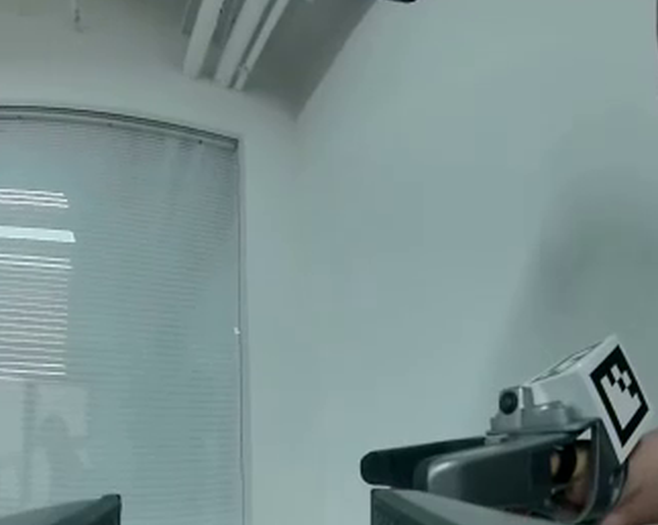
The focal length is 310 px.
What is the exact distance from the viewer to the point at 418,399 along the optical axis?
0.709m

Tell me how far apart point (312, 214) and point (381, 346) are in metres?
0.679

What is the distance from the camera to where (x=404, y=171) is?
0.953 m

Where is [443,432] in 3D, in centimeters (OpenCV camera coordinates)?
(27.4, 36.3, 62.6)

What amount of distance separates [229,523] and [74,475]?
479 millimetres

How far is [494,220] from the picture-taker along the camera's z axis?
690 mm

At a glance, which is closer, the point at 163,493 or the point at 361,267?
the point at 163,493

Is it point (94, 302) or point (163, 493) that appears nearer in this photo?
point (163, 493)

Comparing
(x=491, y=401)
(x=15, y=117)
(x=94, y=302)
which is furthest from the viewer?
(x=15, y=117)

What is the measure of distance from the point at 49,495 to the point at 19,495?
3.35 inches

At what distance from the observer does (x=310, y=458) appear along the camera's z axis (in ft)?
2.855

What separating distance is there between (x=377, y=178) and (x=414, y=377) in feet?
2.080

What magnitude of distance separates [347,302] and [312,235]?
38.6cm

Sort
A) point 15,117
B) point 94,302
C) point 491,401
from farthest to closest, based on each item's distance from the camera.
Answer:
1. point 15,117
2. point 94,302
3. point 491,401

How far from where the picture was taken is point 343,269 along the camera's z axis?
108.4 centimetres

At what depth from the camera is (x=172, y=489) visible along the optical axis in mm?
609

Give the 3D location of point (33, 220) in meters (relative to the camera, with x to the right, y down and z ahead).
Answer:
(-0.894, -0.194, 0.706)

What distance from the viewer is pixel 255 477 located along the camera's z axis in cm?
74.0

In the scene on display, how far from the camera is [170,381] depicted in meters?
0.749

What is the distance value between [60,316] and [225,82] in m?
1.386

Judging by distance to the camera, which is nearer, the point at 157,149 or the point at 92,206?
the point at 92,206

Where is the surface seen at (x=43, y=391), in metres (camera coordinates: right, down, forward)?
(-0.731, 0.302, 0.525)

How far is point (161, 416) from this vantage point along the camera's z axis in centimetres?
69.0
